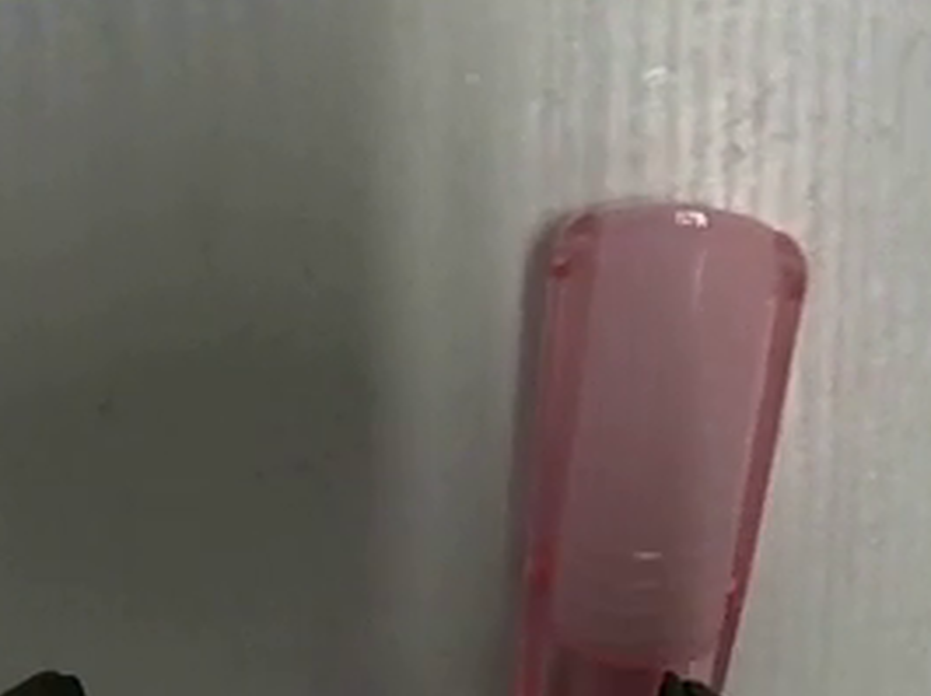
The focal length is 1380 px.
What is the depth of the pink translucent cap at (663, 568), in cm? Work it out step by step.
Actual size: about 2.8 cm
Opposite edges: (513, 543), (748, 582)
Size in pixels = sqrt((748 - 513)^2 + (582 - 543)^2) = 238 px
Depth = focal length * actual size / size in pixels = 1380 * 2.8 / 238 = 16.2 cm
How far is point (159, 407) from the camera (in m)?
0.156
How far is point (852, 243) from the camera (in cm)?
15.0
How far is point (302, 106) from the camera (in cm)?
14.7
